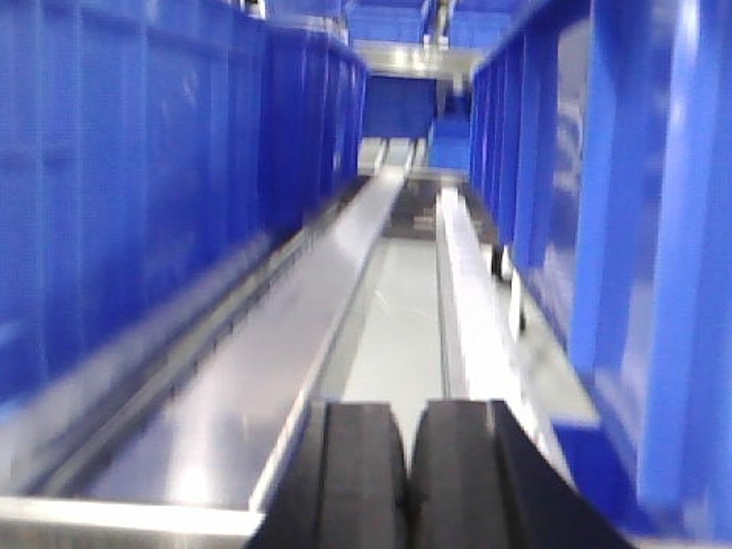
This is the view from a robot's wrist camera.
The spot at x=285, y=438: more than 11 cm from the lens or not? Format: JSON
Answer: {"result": true}
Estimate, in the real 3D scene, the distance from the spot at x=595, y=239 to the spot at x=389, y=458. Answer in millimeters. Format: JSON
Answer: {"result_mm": 201}
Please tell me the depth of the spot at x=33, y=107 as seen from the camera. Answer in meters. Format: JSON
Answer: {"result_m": 0.252}
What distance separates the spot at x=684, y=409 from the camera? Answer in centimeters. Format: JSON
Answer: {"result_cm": 20.6}
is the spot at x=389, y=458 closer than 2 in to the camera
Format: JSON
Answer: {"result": false}
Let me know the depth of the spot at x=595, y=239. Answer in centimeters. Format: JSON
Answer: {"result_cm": 27.6}
